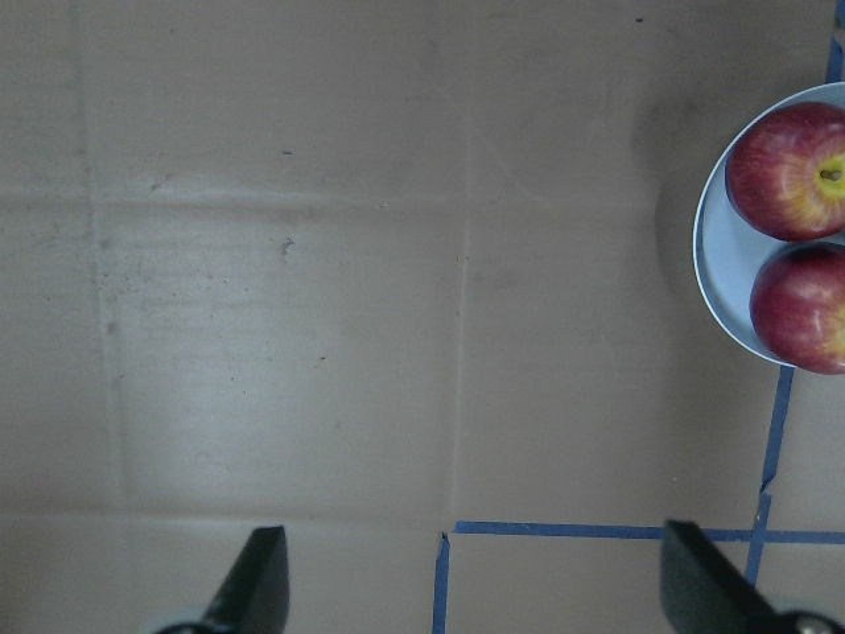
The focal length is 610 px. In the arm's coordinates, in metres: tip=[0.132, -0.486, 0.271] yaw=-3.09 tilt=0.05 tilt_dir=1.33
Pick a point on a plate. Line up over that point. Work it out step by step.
Plate: at (729, 250)
Going straight down, the gripper lands at: (448, 339)
Gap right in the picture ≈ 0.188 m
Gap up in the picture ≈ 0.058 m
Picture right, in the arm's axes = (cos(yaw), sin(yaw)) = (cos(-3.09), sin(-3.09)) = (-0.999, -0.052)
Picture up, in the arm's axes = (-sin(yaw), cos(yaw)) = (0.052, -0.999)
Move = gap right × picture right + gap up × picture up = 0.188 × (-0.999, -0.052) + 0.058 × (0.052, -0.999) = (-0.185, -0.068) m
New position = tip + move = (0.132, -0.486) + (-0.185, -0.068) = (-0.053, -0.554) m
Length of the move = √((-0.185)² + (-0.068)²) = 0.197 m
Lined up to begin with (within 0.02 m)? 0.197 ≥ 0.02, so no
